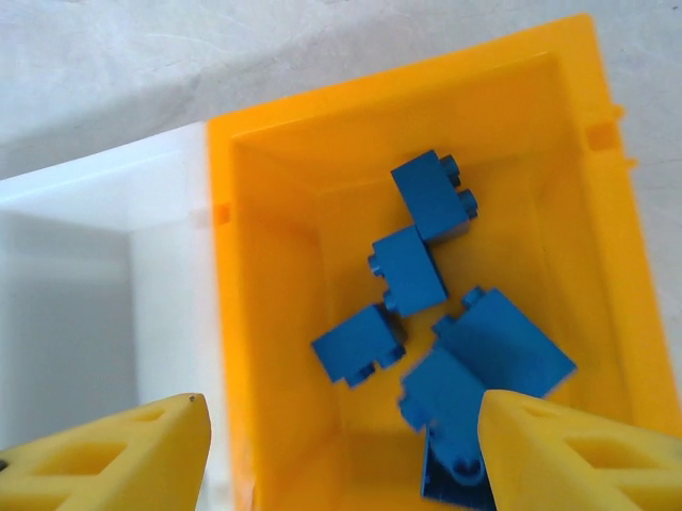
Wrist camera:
To move the orange-yellow container at (519, 105) toward the middle of the image, do I slide it right or left?
left
To drag a selection box from the center of the blue brick at (493, 340) to the center of the blue lego at (401, 260) in top-origin pixel coordinates, would the y displacement be positive or negative?
negative
Which way, left or right, should you tell someone standing in front of the camera and facing it to turn so the orange-yellow container at (519, 105) is straight ahead?
left
